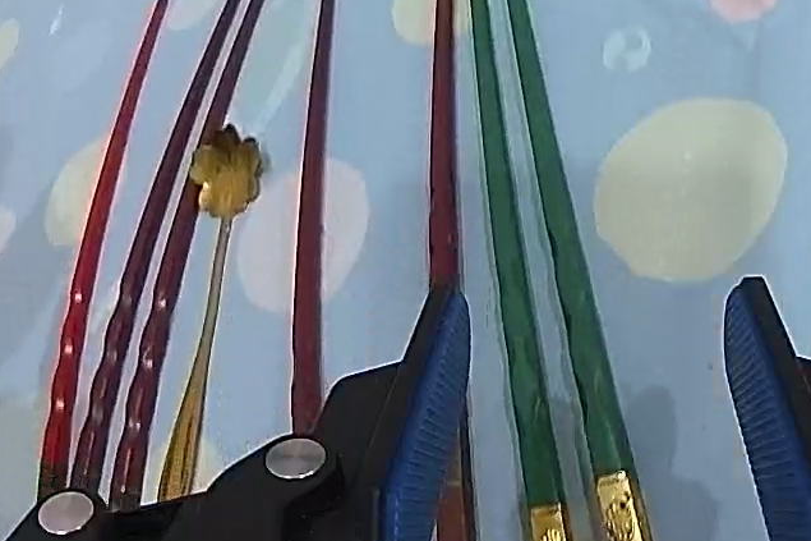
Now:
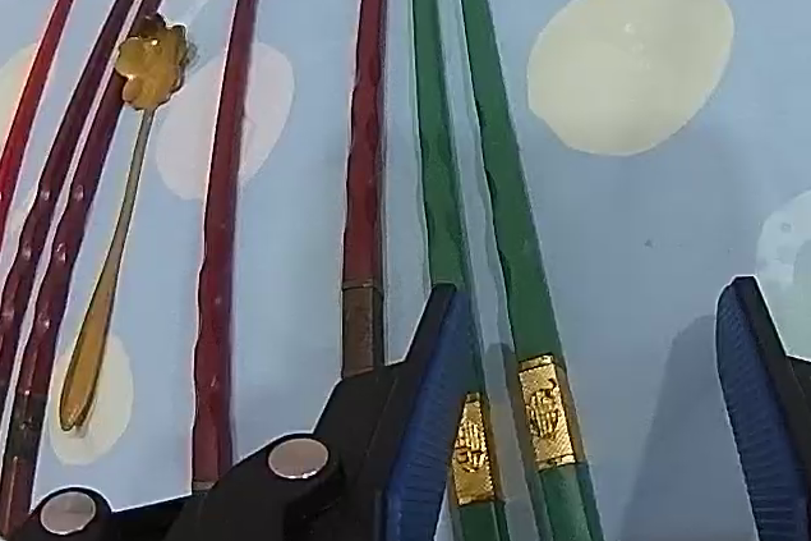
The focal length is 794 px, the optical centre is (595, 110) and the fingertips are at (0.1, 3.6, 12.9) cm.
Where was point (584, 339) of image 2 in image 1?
[653, 454]
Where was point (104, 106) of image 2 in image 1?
[180, 213]
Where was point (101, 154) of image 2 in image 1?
[181, 261]
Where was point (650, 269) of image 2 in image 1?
[712, 389]
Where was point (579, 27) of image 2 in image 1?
[641, 154]
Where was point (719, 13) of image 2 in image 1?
[773, 141]
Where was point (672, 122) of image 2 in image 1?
[732, 249]
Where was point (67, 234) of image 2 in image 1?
[151, 340]
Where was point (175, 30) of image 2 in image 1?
[248, 141]
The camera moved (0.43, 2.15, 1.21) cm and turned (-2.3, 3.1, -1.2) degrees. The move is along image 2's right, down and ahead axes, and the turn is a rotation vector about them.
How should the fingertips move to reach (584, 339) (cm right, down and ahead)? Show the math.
In image 1: (653, 454)
Lens distortion: too large to triangulate
Depth ~ 13.7 cm
Right of the camera = (x - centre x) * depth / focal length = (584 - 595) * 13.7 / 794 = -0.2 cm
Down from the camera = (y - centre y) * depth / focal length = (339 - 110) * 13.7 / 794 = 4.0 cm
Offset = (right, down, depth) - fingertips = (-0.2, 4.0, 13.7) - (0.1, 3.6, 12.9) = (-0.3, 0.4, 0.8) cm
Would closing now pinch that exact spot? maybe
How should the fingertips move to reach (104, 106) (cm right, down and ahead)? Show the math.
In image 1: (180, 213)
Lens distortion: too large to triangulate
Depth ~ 20.3 cm
Right of the camera ~ -14.6 cm
Down from the camera ~ -0.1 cm
Offset = (right, down, depth) - fingertips = (-14.6, -0.1, 20.3) - (0.1, 3.6, 12.9) = (-14.7, -3.7, 7.4) cm
Would closing now pinch that exact spot? no
